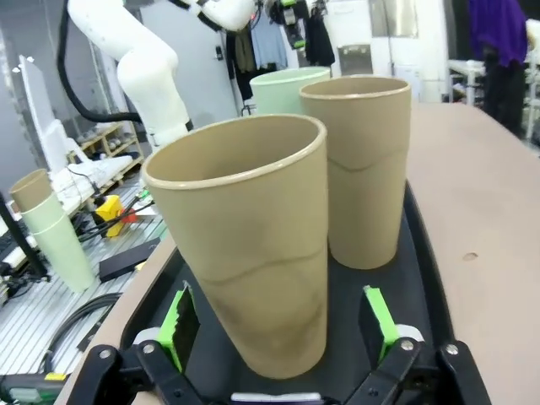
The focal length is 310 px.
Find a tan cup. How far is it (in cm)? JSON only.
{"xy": [237, 187], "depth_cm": 10.3}
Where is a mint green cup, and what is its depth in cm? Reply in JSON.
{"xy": [276, 89], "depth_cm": 27.8}
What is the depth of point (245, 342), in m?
0.168
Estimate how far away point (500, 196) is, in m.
0.323
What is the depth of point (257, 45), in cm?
345.9
